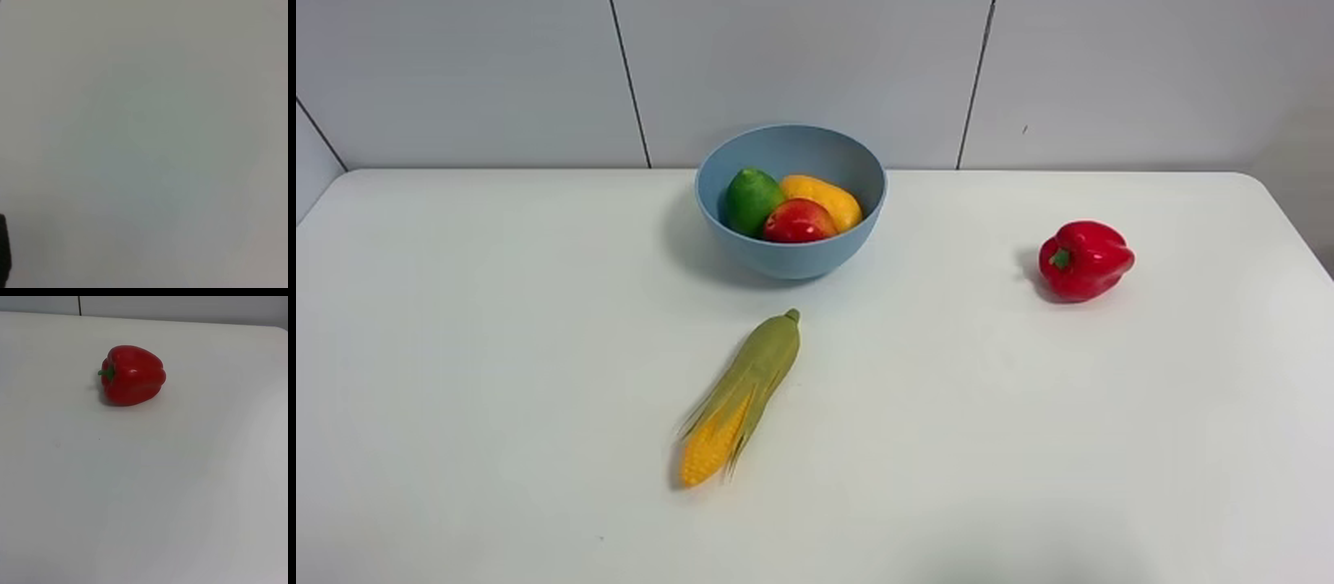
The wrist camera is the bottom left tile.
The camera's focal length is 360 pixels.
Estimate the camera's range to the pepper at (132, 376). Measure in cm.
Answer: 48.9 centimeters
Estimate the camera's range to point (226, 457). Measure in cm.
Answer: 48.4 centimeters
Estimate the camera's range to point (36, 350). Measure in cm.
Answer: 61.1 centimeters
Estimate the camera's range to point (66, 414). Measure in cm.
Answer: 52.0 centimeters
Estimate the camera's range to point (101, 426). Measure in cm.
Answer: 50.9 centimeters
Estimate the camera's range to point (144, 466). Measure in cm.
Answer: 46.8 centimeters
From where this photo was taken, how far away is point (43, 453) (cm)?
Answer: 47.3 centimeters
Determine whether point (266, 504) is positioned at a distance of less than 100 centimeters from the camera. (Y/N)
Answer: Y
